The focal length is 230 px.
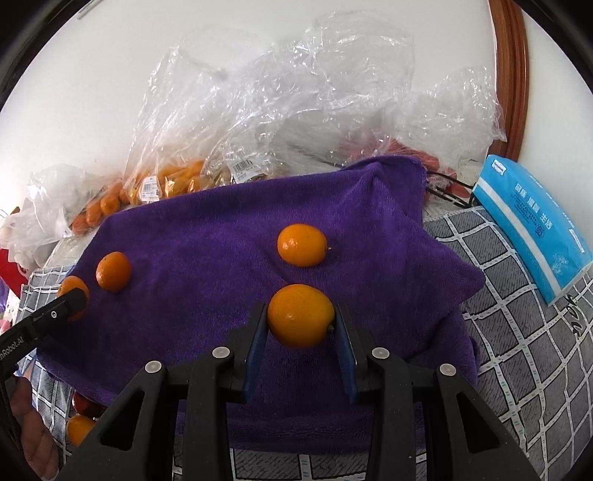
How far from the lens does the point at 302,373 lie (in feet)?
0.384

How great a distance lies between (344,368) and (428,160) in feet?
0.865

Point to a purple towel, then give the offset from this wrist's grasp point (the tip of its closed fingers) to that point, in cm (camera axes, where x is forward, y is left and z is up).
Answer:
(208,251), offset (6.8, 8.6, 3.7)

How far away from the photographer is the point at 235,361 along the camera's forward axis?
71 millimetres

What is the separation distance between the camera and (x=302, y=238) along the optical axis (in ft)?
0.524

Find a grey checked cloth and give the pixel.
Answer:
(519, 352)

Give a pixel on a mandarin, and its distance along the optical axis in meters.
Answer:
(113,271), 0.159 meters

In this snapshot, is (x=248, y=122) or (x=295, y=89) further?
(x=248, y=122)

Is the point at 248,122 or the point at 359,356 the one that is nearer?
the point at 359,356

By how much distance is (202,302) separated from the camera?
0.159m

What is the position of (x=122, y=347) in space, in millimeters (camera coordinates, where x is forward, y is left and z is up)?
(130, 143, -77)

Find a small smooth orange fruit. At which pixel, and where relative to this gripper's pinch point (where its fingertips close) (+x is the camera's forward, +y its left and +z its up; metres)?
(301, 315), offset (-0.029, 0.001, 0.008)

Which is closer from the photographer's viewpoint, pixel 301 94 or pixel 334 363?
pixel 334 363

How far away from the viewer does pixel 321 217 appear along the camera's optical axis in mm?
207

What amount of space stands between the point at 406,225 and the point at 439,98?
269mm

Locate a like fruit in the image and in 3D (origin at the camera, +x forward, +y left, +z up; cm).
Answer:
[302,244], at (15.9, -0.1, 0.5)

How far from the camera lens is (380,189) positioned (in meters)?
0.186

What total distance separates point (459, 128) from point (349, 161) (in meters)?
0.193

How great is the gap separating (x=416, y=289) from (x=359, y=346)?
0.067 metres

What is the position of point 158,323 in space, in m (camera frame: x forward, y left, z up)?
(0.147, 0.111, -0.056)

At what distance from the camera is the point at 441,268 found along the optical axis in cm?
11.4

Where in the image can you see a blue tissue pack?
[530, 225]

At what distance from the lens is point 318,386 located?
111 millimetres
